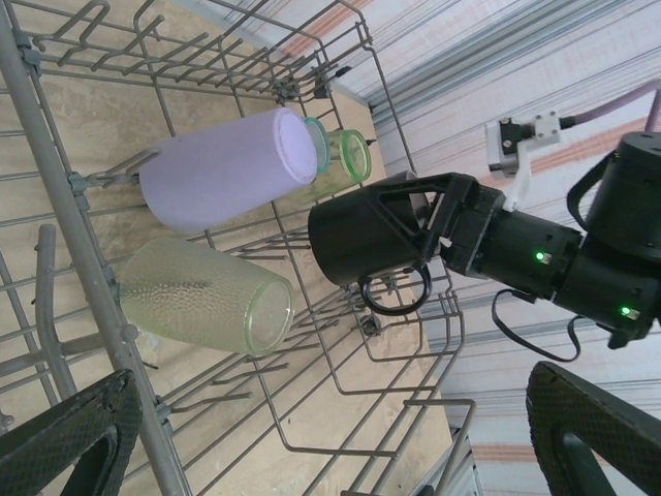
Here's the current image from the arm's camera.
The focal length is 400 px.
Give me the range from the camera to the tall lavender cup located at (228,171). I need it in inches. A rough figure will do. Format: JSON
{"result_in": 12}
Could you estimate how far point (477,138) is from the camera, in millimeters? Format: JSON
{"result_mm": 820}
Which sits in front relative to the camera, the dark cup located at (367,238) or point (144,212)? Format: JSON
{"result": "dark cup located at (367,238)"}
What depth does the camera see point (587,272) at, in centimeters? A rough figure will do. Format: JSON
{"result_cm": 26}
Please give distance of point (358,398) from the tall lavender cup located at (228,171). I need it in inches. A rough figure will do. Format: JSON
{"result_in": 16}
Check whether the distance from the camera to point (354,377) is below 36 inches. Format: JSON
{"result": true}
